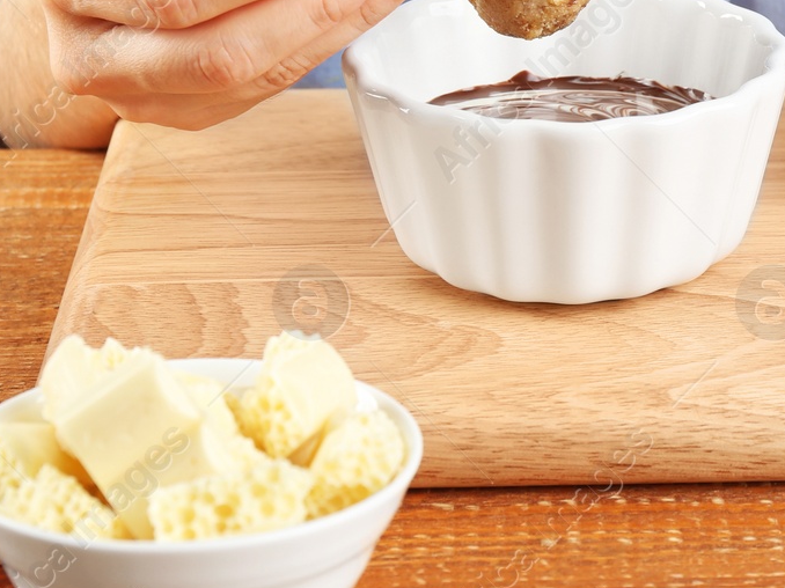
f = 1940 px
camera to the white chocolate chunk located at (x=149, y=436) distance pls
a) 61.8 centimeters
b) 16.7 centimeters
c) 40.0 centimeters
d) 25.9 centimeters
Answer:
c)
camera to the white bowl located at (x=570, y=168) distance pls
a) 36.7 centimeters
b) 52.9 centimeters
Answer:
b)
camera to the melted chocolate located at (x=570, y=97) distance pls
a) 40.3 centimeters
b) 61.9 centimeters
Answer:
b)
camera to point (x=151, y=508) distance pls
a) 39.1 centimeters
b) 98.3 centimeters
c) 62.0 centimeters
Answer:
a)
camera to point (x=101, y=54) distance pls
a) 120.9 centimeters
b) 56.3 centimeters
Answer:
b)
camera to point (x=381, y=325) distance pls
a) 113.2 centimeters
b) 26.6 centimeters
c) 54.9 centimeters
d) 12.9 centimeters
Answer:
c)
